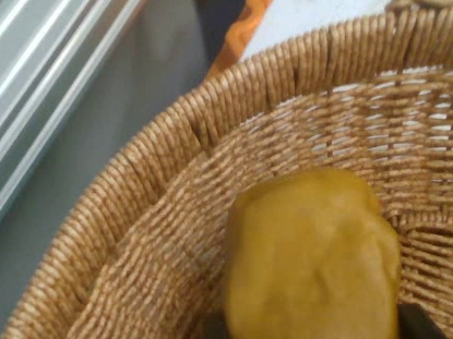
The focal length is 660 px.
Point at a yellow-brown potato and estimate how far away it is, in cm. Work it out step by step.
Position in the image: (313, 250)
Edges: (225, 312), (395, 303)
Apparent size = √((395 − 225)² + (312 − 303)²) = 170 px
Physical size ≈ 4.3 cm
Distance = focal length × physical size / apparent size = 660 × 4.3 / 170 = 16.7 cm
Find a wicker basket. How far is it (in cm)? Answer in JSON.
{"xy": [419, 100], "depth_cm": 24.5}
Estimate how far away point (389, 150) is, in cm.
25.8
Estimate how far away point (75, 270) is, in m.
0.206
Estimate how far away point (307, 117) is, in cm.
24.4
